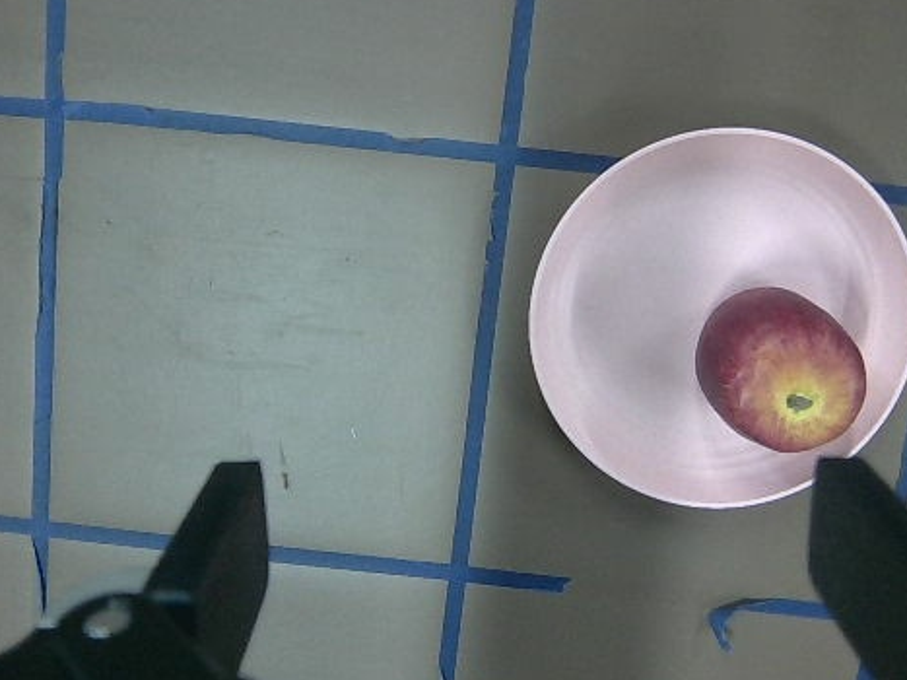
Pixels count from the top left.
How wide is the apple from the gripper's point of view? Something like 8.2 cm.
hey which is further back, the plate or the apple The more distant is the plate.
